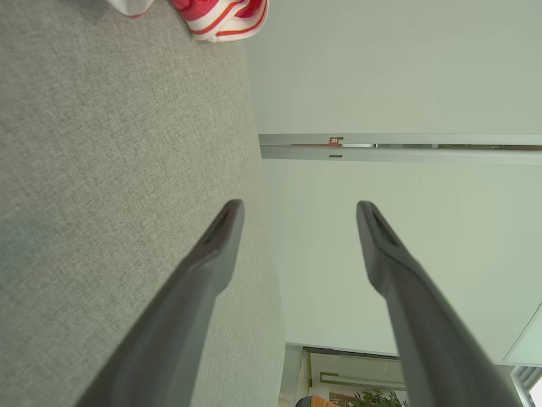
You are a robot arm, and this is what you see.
Question: I need to know which is nearer the camera, point (195, 164) or point (42, 187).
Answer: point (42, 187)

Question: Range to point (288, 284), in meters?
Answer: 1.072

Question: what's the real distance point (329, 194) to point (42, 187)
[meters]
Answer: 0.740

Question: Point (329, 194) or point (28, 78), farther from camera?
Answer: point (329, 194)

Question: Distance from camera: which is greater, point (168, 153) or point (531, 93)?
Answer: point (531, 93)

Question: how far between point (168, 153) and point (531, 93)
[meters]
Answer: 0.777

